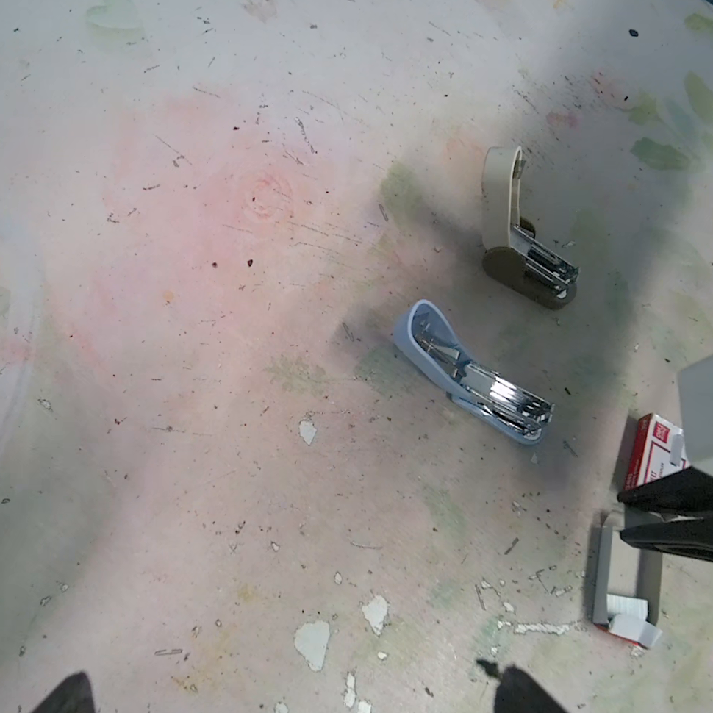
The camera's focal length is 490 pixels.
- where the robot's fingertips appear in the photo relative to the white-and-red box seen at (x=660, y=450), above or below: Below.
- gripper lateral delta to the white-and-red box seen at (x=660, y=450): Right 22.3 cm.
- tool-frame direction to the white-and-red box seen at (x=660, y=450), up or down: Down.
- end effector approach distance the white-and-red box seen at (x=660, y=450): 18.9 cm.
